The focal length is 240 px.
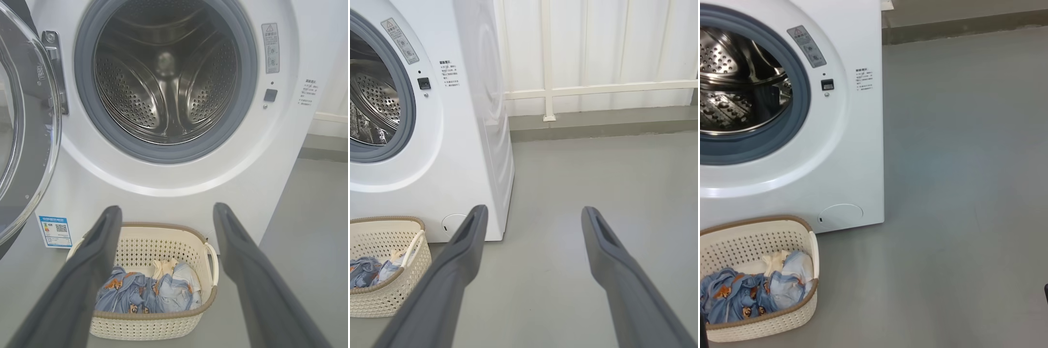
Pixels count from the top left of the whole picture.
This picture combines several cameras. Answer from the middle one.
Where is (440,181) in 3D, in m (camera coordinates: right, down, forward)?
(-0.196, 0.016, 0.561)

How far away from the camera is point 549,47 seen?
110.4 centimetres

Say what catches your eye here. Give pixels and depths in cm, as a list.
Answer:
- white railing (653, 87): 113.8 cm

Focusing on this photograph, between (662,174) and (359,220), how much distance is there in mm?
1000

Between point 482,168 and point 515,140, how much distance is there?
75.1 centimetres

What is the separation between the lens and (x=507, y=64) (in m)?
1.184

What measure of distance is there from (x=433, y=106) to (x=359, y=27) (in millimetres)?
179

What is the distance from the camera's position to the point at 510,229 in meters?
0.730

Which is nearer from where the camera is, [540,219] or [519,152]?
[540,219]

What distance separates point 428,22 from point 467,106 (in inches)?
5.80

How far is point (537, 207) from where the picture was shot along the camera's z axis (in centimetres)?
80.6

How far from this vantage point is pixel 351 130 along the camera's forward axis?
0.588 metres

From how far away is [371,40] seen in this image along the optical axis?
421mm

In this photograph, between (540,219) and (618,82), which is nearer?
(540,219)

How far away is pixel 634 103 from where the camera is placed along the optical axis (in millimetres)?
1315

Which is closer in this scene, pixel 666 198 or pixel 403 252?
pixel 403 252

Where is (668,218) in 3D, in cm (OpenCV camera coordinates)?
(42.6, 13.1, 70.0)

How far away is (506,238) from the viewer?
2.295 feet
